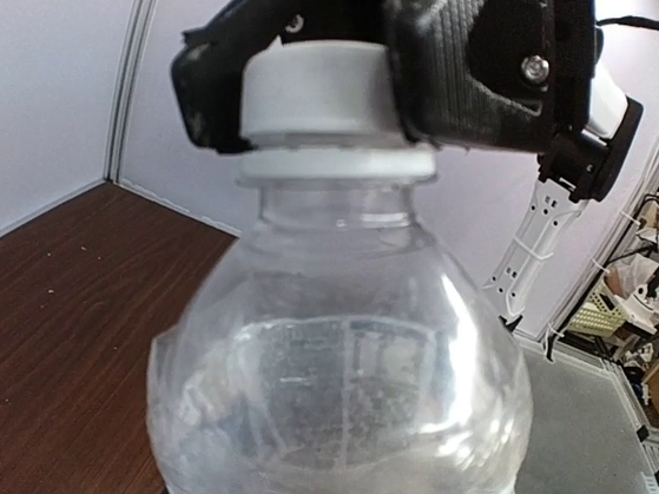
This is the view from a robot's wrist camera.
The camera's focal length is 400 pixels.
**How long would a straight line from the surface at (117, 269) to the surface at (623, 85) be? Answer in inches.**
Roughly 35.5 inches in a straight line.

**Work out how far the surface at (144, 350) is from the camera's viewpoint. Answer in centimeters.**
43.5 centimeters.

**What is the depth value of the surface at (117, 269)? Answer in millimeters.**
Roughly 536 millimeters.

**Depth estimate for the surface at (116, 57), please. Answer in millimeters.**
643 millimeters from the camera.

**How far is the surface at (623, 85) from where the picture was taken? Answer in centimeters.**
Around 53.5 centimeters.

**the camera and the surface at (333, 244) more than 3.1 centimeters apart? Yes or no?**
yes

